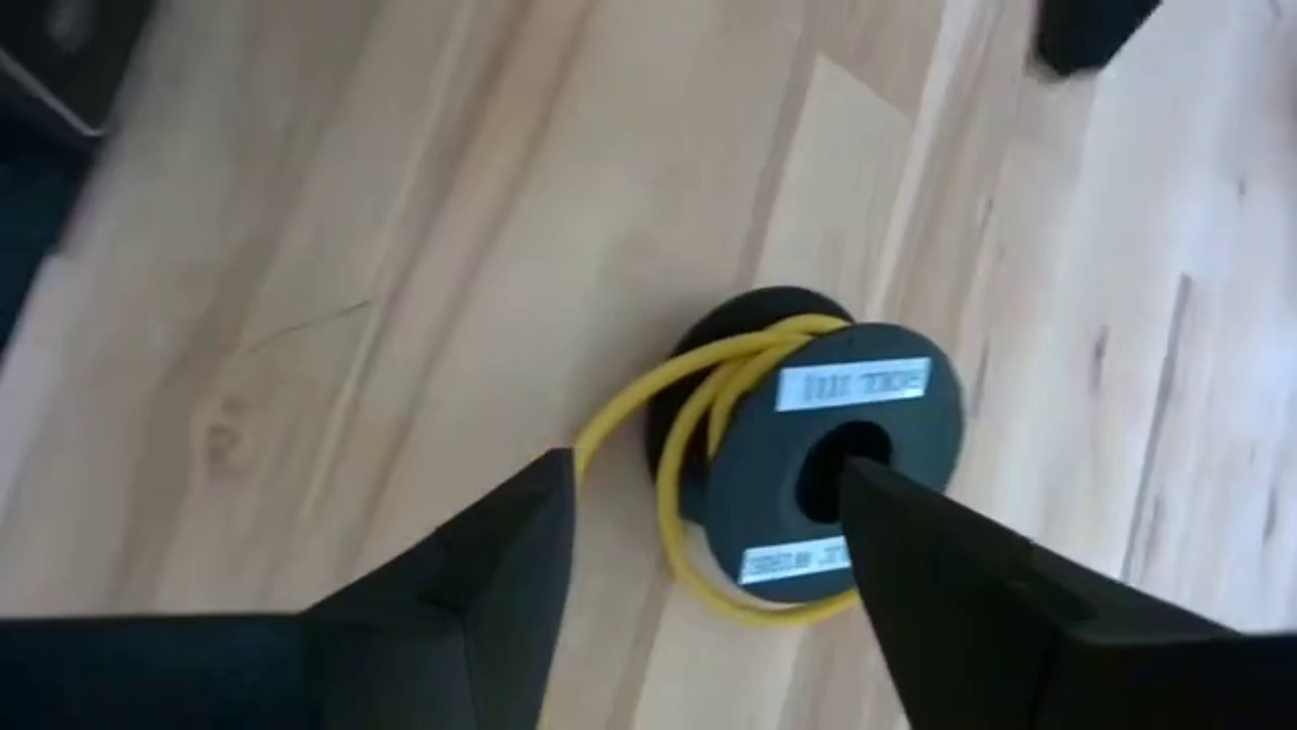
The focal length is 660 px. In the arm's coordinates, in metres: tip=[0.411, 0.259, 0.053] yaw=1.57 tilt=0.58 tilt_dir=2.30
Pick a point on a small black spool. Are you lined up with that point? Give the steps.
Small black spool: pixel (758, 497)
Spot straight below the gripper: (595, 448)
Error right in the picture ~ 0.023 m
Error up in the picture ~ -0.007 m
Picture right, in the arm's axes = (cos(yaw), sin(yaw)) = (cos(1.57), sin(1.57)) = (0.001, 1.000)
Picture up, in the arm's axes = (-sin(yaw), cos(yaw)) = (-1.000, 0.001)
Move = error right * picture right + error up * picture up = 0.023 * (0.001, 1.000) + (-0.007) * (-1.000, 0.001) = (0.007, 0.023) m
Target = tip + move = (0.411, 0.259) + (0.007, 0.023) = (0.418, 0.282) m
Distance to move = sqrt(0.007**2 + 0.023**2) = 0.024 m
Lined up (within 0.02 m)? 0.024 >= 0.02, so no
